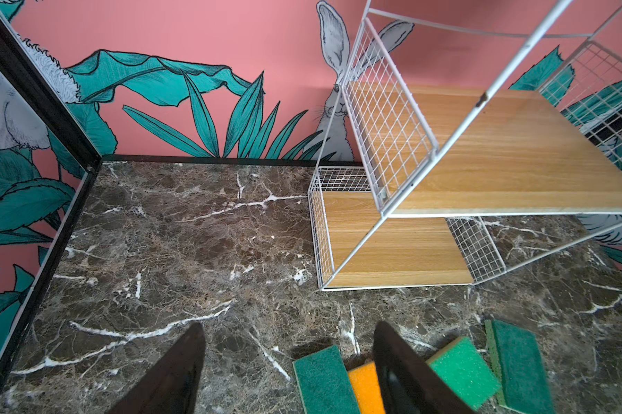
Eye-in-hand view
The side of the gripper that the orange sponge @ [364, 381] is on is the right.
Getting the TCP in line with the table green sponge @ [459, 366] takes 0.27 m to the right and 0.28 m down.
To line up with the drawn rabbit @ [336, 48], the gripper must shift right.
In the wrist view, the vertical jog that puts the tool tip in line with the drawn rabbit @ [336, 48] is 0.13 m up.
